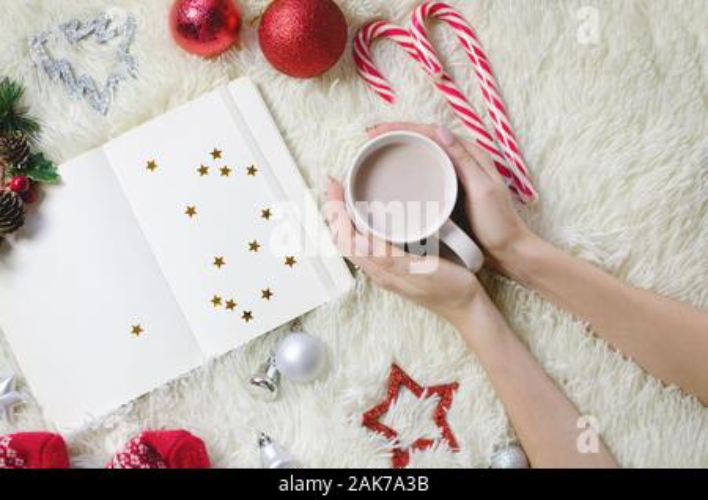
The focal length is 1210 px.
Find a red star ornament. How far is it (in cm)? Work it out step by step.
Pixel: (422, 395)
Endpoints: (392, 464), (453, 382)
Apparent span = sqrt((453 - 392)^2 + (464 - 382)^2) = 102 px
True span ≈ 8.5 cm
Depth = focal length * true span / apparent span = 1210 * 8.5 / 102 = 100.8 cm
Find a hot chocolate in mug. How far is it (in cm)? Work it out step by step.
Pixel: (408, 194)
Endpoints: (361, 150), (480, 264)
Apparent span = sqrt((480 - 361)^2 + (264 - 150)^2) = 165 px
True span ≈ 13.5 cm
Depth = focal length * true span / apparent span = 1210 * 13.5 / 165 = 99.0 cm
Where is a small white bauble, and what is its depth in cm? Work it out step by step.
Pixel: (299, 357)
Endpoints: (280, 341), (320, 373)
Apparent span = sqrt((320 - 280)^2 + (373 - 341)^2) = 51 px
True span ≈ 4.1 cm
Depth = focal length * true span / apparent span = 1210 * 4.1 / 51 = 97.3 cm
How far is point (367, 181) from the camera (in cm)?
99.2
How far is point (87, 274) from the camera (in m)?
1.024
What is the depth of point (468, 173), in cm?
99.2
